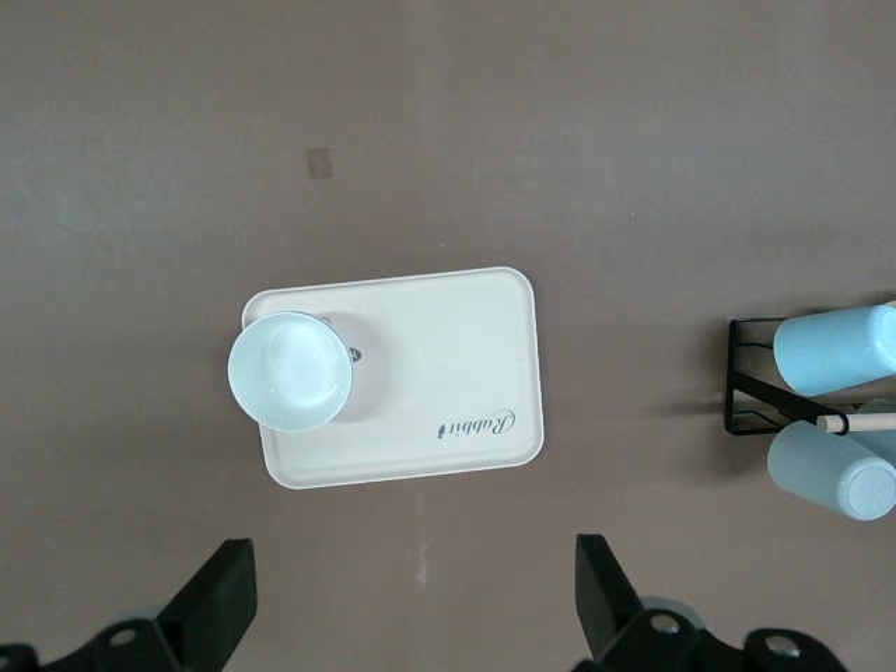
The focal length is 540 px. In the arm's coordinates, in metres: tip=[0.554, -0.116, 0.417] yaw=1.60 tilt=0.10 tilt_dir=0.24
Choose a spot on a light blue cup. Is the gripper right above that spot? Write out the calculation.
Light blue cup: at (842, 349)
Where the gripper would land: (434, 326)
Gap right in the image: about 0.342 m
Gap up in the image: about -0.004 m
Image right, in the arm's axes = (cos(yaw), sin(yaw)) = (cos(1.60), sin(1.60)) = (-0.029, 1.000)
Image up, in the arm's axes = (-sin(yaw), cos(yaw)) = (-1.000, -0.029)
Move = gap right * image right + gap up * image up = 0.342 * (-0.029, 1.000) + (-0.004) * (-1.000, -0.029) = (-0.006, 0.342) m
New position = tip + move = (0.554, -0.116) + (-0.006, 0.342) = (0.548, 0.226) m
Length of the move = sqrt((-0.006)^2 + 0.342^2) = 0.342 m
Lined up (within 0.02 m)? 0.342 >= 0.02, so no
